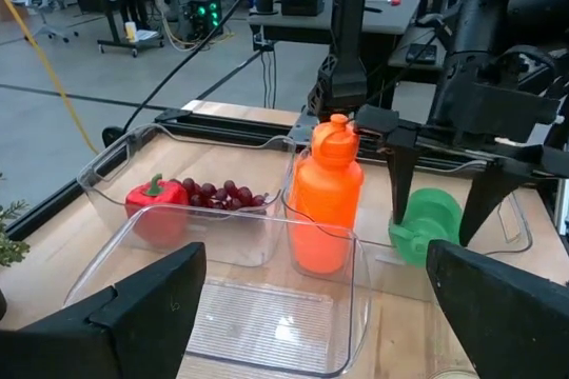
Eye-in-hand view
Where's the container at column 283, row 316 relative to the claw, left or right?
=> Left, judging by the image.
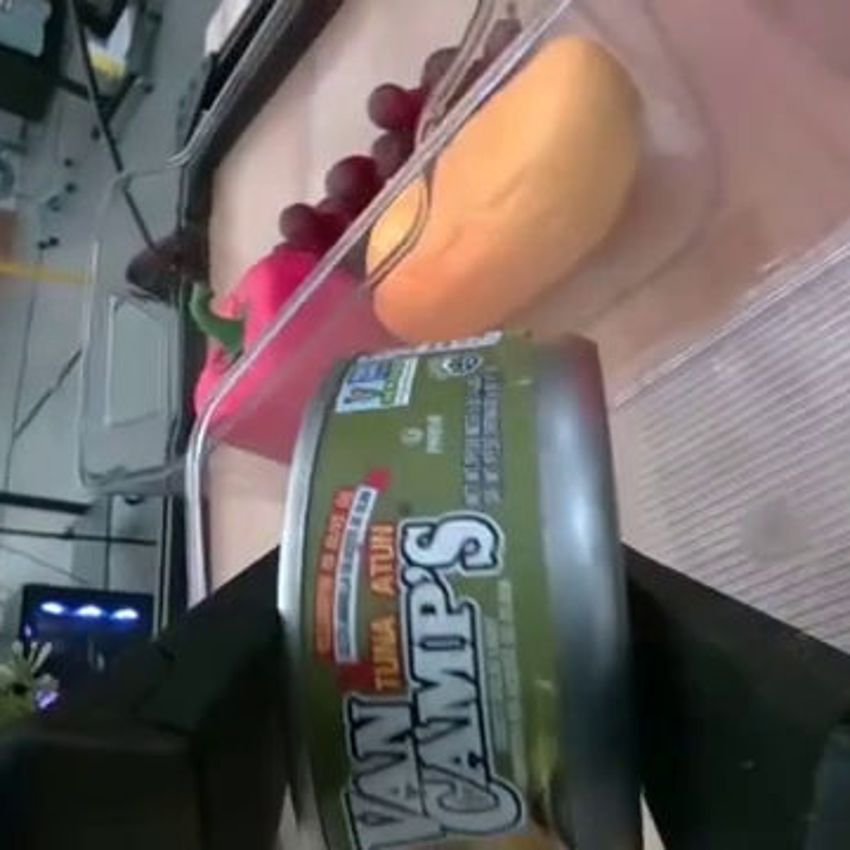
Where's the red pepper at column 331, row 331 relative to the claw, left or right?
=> Left, judging by the image.
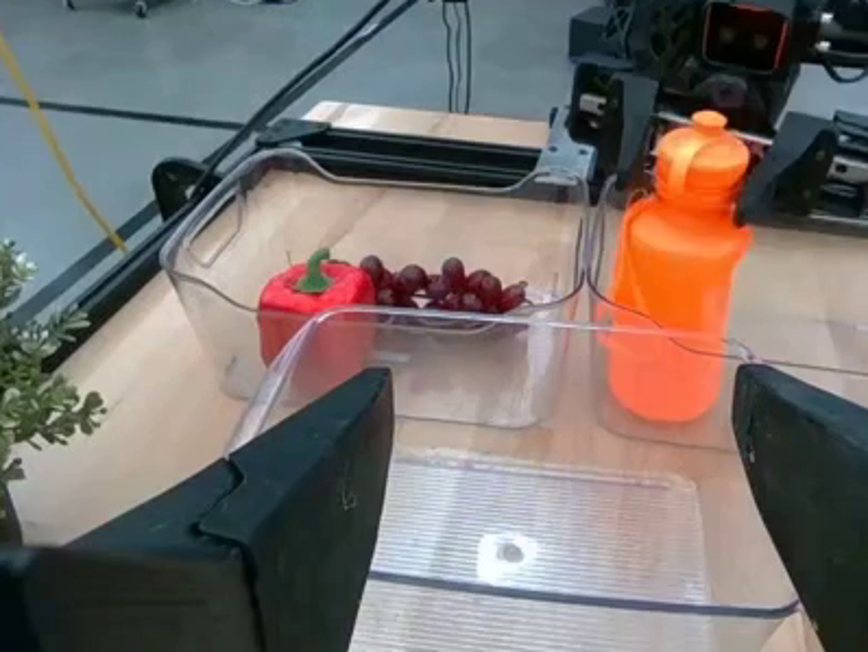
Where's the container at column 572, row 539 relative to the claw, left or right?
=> Right, judging by the image.
